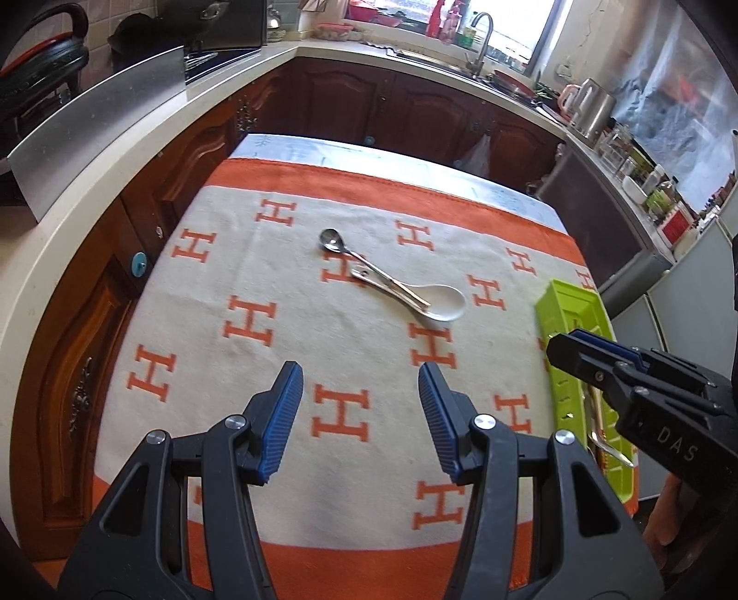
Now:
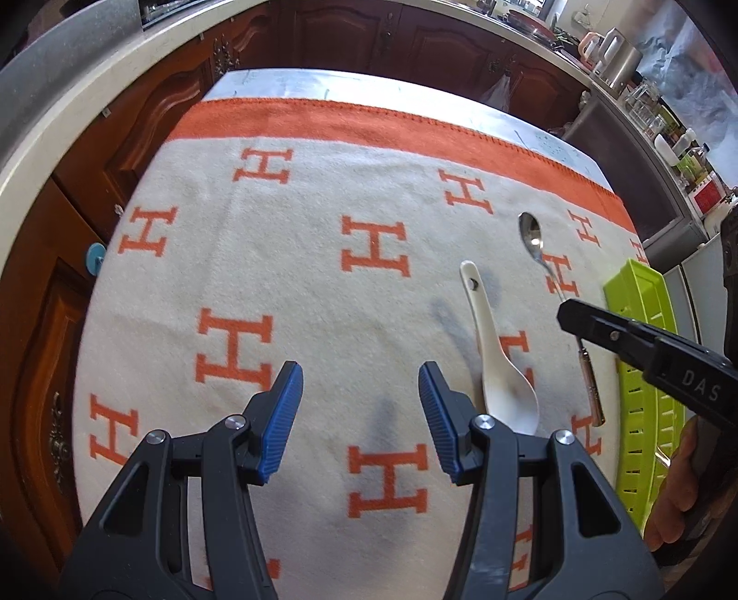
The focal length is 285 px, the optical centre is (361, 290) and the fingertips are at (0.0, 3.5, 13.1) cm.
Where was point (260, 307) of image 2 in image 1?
[268, 297]
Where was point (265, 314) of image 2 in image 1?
[272, 302]
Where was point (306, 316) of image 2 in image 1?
[297, 305]
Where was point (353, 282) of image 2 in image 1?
[327, 288]
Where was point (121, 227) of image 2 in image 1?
[173, 240]
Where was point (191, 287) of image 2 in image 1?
[224, 282]
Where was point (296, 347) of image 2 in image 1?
[289, 322]
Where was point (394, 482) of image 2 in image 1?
[345, 413]
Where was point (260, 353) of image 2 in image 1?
[267, 323]
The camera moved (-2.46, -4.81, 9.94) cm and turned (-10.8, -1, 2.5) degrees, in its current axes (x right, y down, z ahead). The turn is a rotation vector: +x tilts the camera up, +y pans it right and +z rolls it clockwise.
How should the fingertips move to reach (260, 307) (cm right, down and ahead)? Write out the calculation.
Match in image 1: (268, 297)
Lens distortion: small
Without the rotation = (268, 297) rotated by (10.8, 1, -2.5) degrees = (272, 247)
Disparity in y = 247 - 307 = -60 px
Pixels from centre = 247 - 290 = -43 px
Depth = (focal length * move down - pixels from centre * move ahead) / disparity = (285 * (-4.81) - (-43) * 9.94) / (-60) = (-1370.85 - (-427.42)) / (-60) = -943.43 / (-60) = 15.7 cm
Right of the camera ≈ -5.9 cm
Down from the camera ≈ 1.0 cm
Offset = (right, down, depth) - fingertips = (-5.9, 1.0, 15.7) - (0.0, 3.5, 13.1) = (-5.9, -2.5, 2.6) cm
Between the fingers? no
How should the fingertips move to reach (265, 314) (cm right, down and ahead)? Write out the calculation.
Match in image 1: (272, 302)
Lens distortion: small
Without the rotation = (272, 302) rotated by (10.8, 1, -2.5) degrees = (276, 252)
Disparity in y = 252 - 314 = -62 px
Pixels from centre = 252 - 290 = -38 px
Depth = (focal length * move down - pixels from centre * move ahead) / disparity = (285 * (-4.81) - (-38) * 9.94) / (-62) = (-1370.85 - (-377.72)) / (-62) = -993.13 / (-62) = 16.0 cm
Right of the camera ≈ -5.6 cm
Down from the camera ≈ 1.4 cm
Offset = (right, down, depth) - fingertips = (-5.6, 1.4, 16.0) - (0.0, 3.5, 13.1) = (-5.6, -2.1, 2.9) cm
Between the fingers? no
